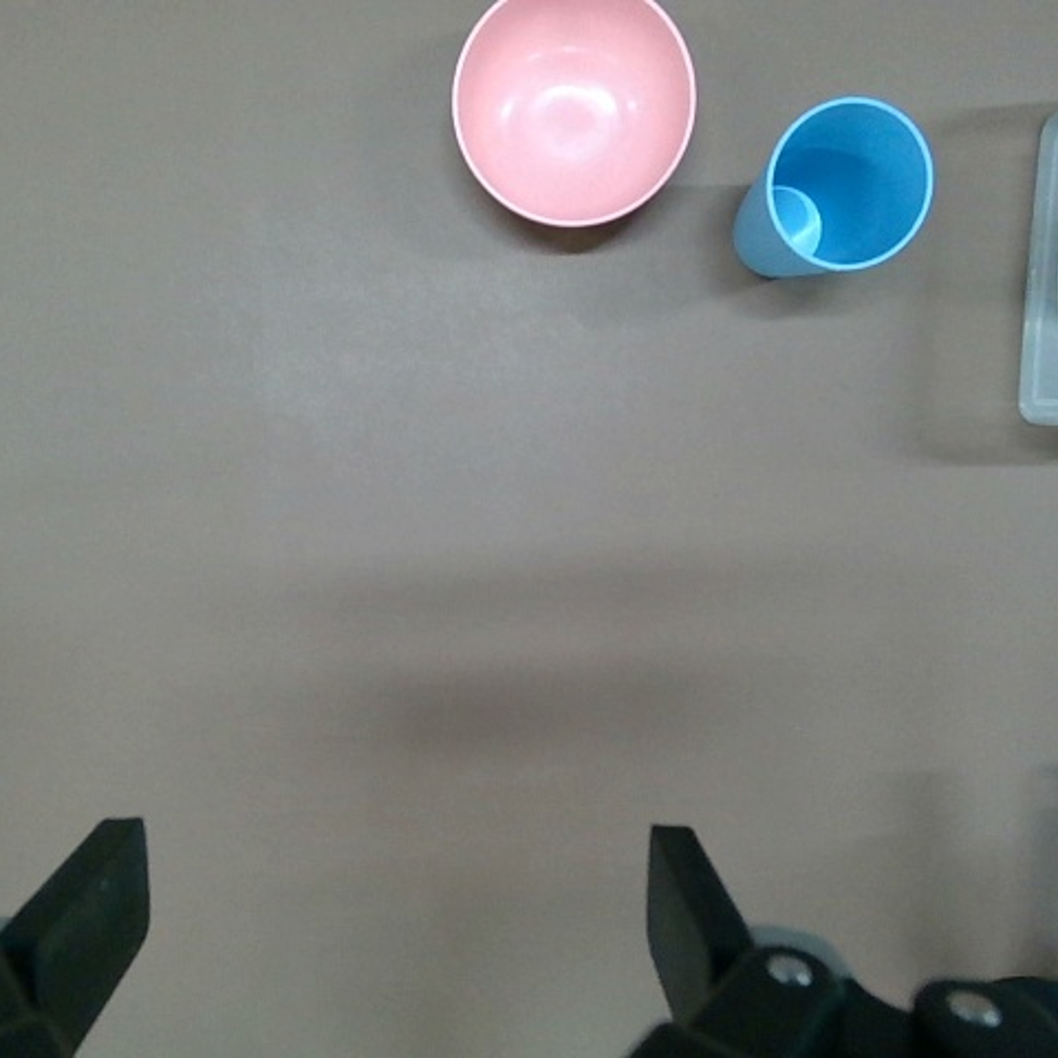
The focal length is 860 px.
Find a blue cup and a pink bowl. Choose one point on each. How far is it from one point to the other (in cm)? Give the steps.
Blue cup: at (840, 197), depth ≈ 49.5 cm
Pink bowl: at (576, 89), depth ≈ 50.8 cm
Difference across the image ≈ 16.8 cm
Depth difference = 50.8 - 49.5 = 1.3 cm
Straight-line distance = √(difference across the image² + depth difference²) = √(16.8² + 1.3²) = 16.9 cm
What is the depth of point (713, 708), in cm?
56.7
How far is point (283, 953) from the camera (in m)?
0.597
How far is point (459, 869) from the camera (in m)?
0.586
